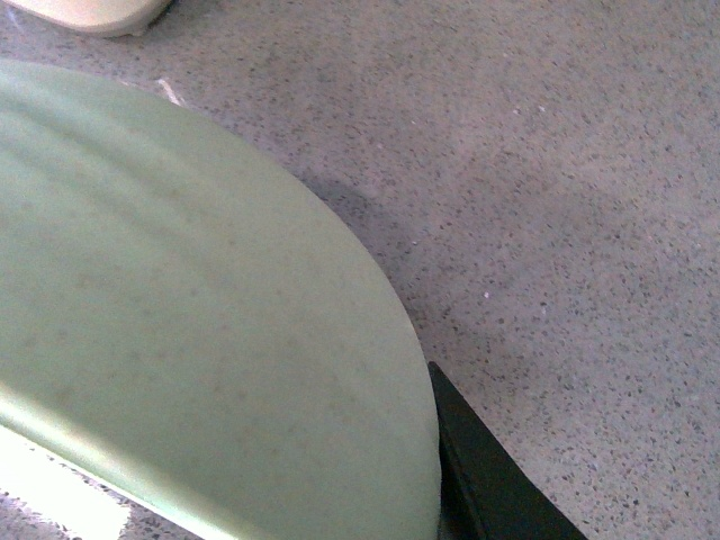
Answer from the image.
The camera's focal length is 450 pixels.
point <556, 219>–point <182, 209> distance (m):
0.236
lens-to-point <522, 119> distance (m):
0.267
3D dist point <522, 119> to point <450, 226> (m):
0.081
